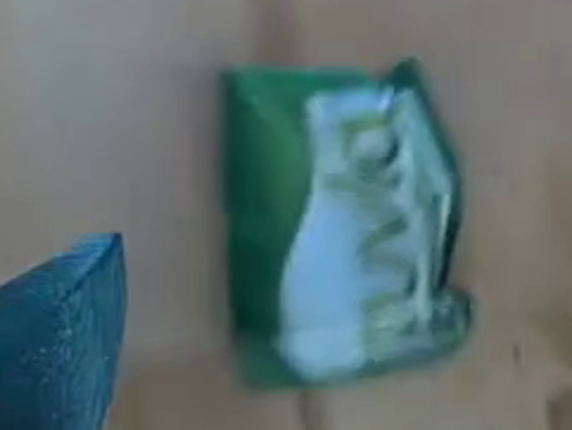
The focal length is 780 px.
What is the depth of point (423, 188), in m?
0.115
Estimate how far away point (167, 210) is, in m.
0.121
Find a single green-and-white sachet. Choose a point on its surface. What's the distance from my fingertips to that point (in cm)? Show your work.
Where the fingertips would meet: pixel (366, 264), depth ≈ 10.9 cm
Single green-and-white sachet: pixel (342, 226), depth ≈ 11.5 cm
Forward = object depth - fingertip depth = 11.5 - 10.9 = 0.6 cm
Right of the fingertips ≈ -0.3 cm
Down from the fingertips ≈ -0.4 cm
Total distance = sqrt(forward^2 + right^2 + down^2) = sqrt(0.6^2 + (-0.3)^2 + (-0.4)^2) = 0.8 cm
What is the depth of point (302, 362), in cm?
11.8
